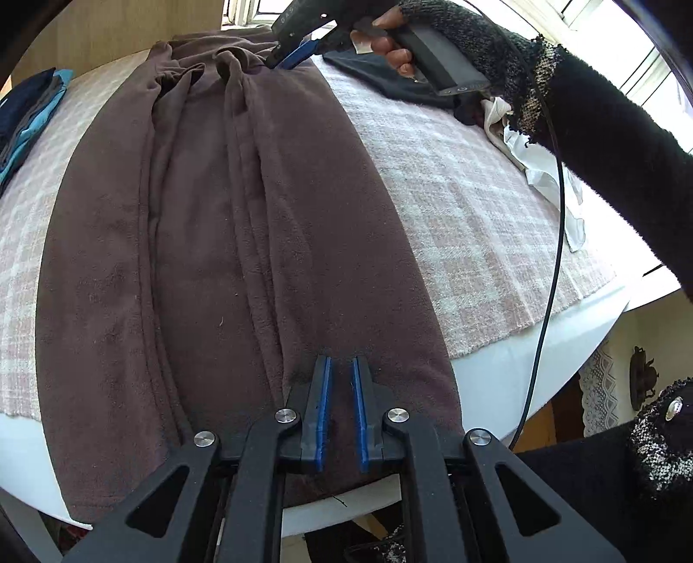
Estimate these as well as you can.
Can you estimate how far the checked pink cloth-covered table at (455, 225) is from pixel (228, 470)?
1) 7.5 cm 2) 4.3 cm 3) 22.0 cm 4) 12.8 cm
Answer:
3)
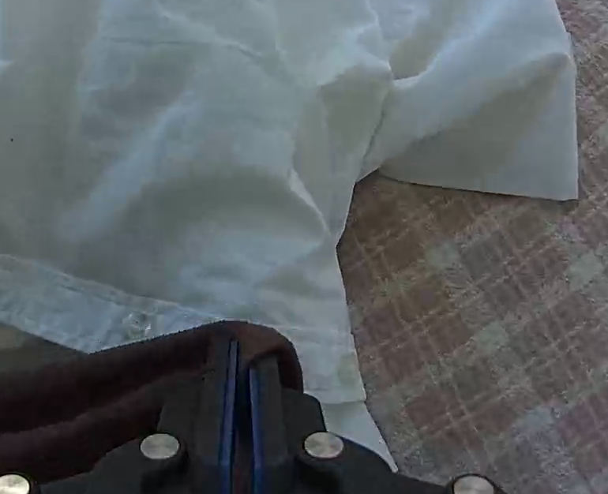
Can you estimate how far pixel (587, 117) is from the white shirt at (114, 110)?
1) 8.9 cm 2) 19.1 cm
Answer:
2)
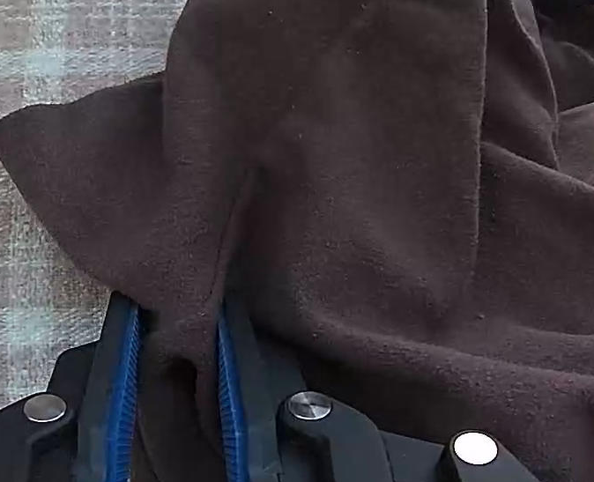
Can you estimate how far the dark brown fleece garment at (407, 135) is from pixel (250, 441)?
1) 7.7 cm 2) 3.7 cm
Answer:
1)
